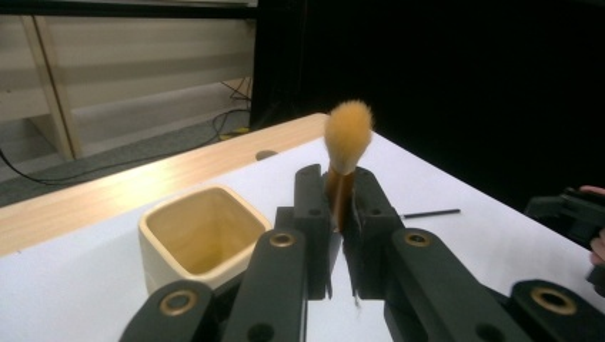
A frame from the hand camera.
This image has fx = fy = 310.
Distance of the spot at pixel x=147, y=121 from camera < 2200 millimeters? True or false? true
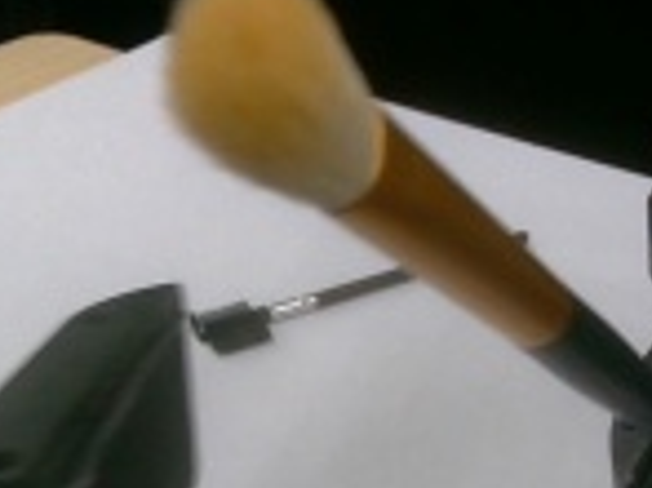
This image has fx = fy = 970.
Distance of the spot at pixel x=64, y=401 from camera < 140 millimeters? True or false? true
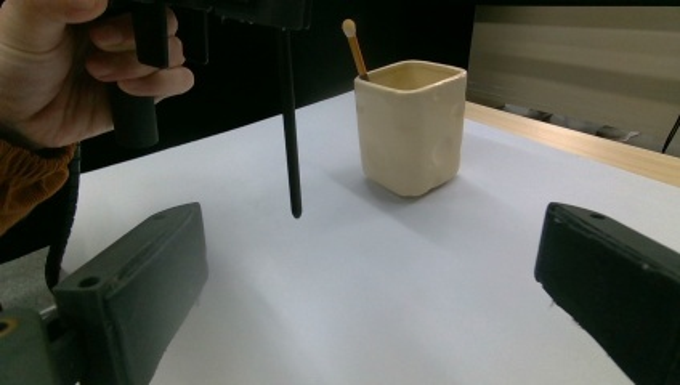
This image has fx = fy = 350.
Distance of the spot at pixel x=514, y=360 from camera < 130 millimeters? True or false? false
